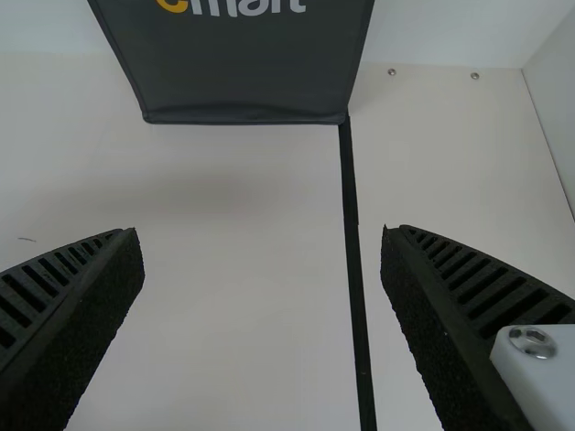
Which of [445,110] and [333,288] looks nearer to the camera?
[333,288]

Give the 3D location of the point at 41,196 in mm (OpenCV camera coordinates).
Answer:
(-323, -25, 467)

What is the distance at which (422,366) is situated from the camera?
0.085m

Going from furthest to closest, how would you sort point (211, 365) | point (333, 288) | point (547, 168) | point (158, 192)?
point (547, 168) > point (158, 192) > point (333, 288) > point (211, 365)

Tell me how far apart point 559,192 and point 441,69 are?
26.4 centimetres

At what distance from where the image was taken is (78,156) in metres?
0.495

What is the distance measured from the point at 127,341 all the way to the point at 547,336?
421 mm

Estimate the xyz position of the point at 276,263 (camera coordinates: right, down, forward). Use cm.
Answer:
(-1.4, 6.0, 44.4)

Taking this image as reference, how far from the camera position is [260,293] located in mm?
428

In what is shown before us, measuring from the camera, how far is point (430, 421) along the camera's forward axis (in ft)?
1.251

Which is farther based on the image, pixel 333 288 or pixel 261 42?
pixel 333 288

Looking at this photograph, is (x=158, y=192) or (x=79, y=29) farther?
(x=79, y=29)

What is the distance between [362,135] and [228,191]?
213 mm

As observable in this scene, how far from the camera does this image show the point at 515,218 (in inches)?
19.18

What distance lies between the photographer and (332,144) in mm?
522

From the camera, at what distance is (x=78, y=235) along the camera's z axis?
44.8cm

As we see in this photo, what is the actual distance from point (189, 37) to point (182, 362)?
355 millimetres

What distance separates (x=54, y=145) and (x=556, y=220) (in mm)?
706

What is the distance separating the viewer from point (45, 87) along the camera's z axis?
21.28 inches

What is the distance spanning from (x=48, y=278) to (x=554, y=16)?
69.3 centimetres

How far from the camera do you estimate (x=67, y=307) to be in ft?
0.254

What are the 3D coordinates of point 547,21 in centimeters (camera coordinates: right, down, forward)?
(38.5, -28.7, 52.5)

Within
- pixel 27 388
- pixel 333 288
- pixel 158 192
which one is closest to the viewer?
pixel 27 388
